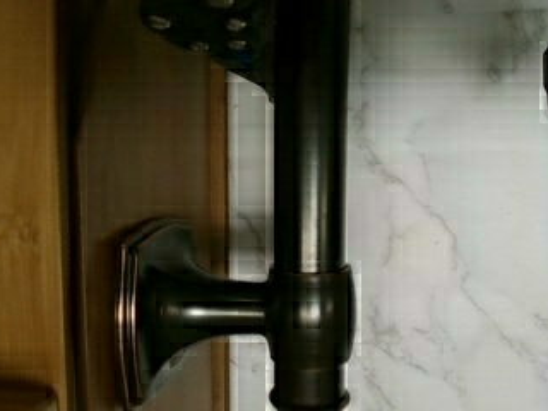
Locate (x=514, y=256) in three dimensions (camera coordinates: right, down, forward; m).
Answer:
(0.101, 0.021, 0.217)

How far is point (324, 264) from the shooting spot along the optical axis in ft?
0.493

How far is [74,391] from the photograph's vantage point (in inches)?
4.82

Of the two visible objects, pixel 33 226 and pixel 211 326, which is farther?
pixel 211 326

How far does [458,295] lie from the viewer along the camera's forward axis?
223mm

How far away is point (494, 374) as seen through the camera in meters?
0.224

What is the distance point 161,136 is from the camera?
0.554 ft

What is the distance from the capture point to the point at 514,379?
0.222m

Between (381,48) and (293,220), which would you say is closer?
(293,220)

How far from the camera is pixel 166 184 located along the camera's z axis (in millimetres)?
175

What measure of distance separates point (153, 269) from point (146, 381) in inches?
1.21

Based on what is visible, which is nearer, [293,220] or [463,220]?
[293,220]

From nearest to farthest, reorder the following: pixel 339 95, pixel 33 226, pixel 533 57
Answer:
1. pixel 33 226
2. pixel 339 95
3. pixel 533 57

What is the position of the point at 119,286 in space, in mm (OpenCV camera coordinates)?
(-41, 21, 142)

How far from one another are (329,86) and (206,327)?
78 millimetres

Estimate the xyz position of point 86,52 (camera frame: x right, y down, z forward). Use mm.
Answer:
(-42, -35, 123)

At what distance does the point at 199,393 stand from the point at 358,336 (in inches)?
2.84

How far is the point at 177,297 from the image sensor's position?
154mm

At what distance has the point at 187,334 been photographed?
0.156 metres

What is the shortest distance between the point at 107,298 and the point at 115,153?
0.037 metres

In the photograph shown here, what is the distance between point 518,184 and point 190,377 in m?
0.152

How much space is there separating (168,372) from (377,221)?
0.359 ft

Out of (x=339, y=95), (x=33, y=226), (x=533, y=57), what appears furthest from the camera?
(x=533, y=57)
